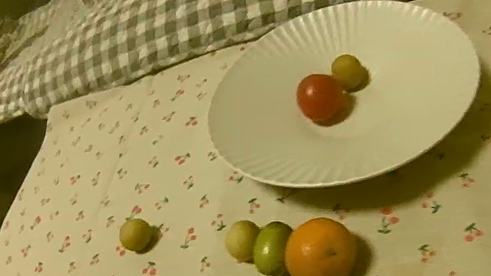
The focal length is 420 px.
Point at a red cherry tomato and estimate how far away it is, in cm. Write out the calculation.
Location: (320, 95)
Opposite edges: (320, 74), (320, 122)
Size in pixels = 122 − 74 = 48 px
Physical size ≈ 3.8 cm
Depth = focal length × physical size / size in pixels = 420 × 3.8 / 48 = 33.2 cm
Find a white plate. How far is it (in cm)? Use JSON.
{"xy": [421, 61], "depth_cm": 31.2}
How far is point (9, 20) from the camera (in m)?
0.883
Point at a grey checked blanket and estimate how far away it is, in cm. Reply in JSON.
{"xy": [173, 8], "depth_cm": 46.8}
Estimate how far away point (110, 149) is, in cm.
43.5
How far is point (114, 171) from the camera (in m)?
0.407
